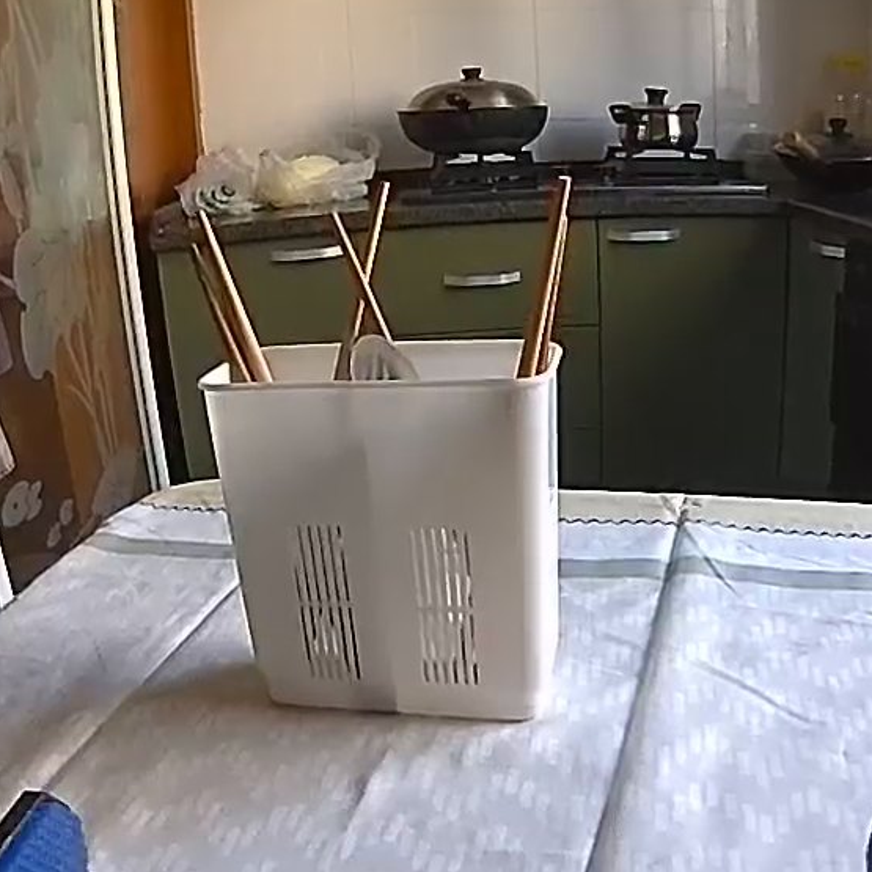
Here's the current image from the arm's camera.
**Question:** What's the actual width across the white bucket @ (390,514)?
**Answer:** Probably around 13.8 cm.

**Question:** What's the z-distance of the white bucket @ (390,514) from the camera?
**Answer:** 38.8 cm, roughly.

